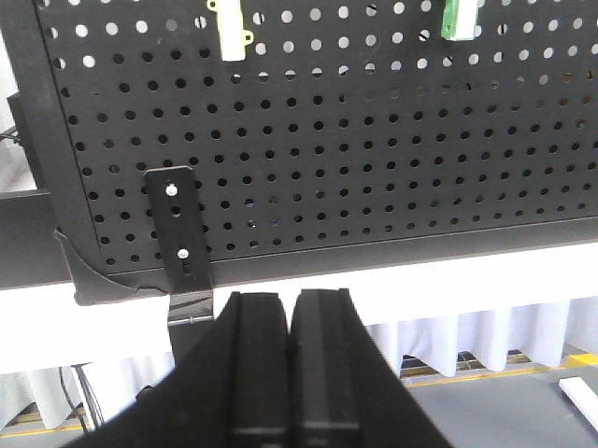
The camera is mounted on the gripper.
Query: Need the black bracket's length. (Unit: centimeters) Tell me briefly.
Result: Maybe 10.1 centimetres.
Query: How far should the jaws open to grab the black bracket (centimeters)? Tell me briefly.
Result: Close to 3.1 centimetres.
Query: Report the depth value at the black bracket. (Unit: centimeters) Tell me briefly.
Result: Somewhere near 30.4 centimetres.
